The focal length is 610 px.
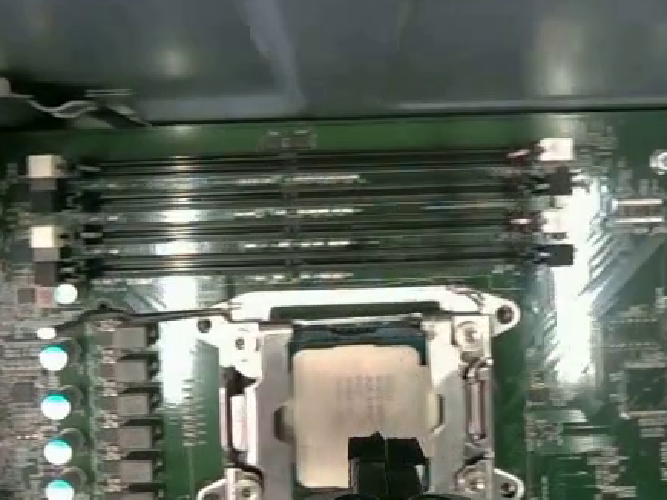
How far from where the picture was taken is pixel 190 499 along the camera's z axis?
0.650 ft

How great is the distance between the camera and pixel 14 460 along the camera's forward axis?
7.82 inches

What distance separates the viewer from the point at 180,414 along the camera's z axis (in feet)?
0.645

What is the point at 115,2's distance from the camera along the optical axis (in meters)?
0.101

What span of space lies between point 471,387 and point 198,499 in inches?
3.71

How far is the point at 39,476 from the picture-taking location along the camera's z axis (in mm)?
199

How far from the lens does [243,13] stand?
0.105 m

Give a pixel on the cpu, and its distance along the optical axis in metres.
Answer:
[358, 391], 0.187 metres

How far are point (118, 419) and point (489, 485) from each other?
0.392 feet

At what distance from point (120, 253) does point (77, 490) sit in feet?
0.249

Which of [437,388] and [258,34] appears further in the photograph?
[437,388]

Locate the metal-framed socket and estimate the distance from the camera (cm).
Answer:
(239, 396), 19.1 cm

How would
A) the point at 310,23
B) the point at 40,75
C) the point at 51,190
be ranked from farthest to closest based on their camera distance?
1. the point at 51,190
2. the point at 40,75
3. the point at 310,23

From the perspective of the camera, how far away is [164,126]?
193 millimetres

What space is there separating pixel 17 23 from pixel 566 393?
0.180 metres

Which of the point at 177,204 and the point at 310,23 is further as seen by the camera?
the point at 177,204

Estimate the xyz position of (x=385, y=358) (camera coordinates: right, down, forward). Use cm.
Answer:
(1.6, 3.3, 18.6)

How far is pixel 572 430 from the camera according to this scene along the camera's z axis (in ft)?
0.640

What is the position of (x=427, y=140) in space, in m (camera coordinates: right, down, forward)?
(0.030, -0.035, 0.190)

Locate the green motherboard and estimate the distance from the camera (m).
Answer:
(626,313), 0.193 m
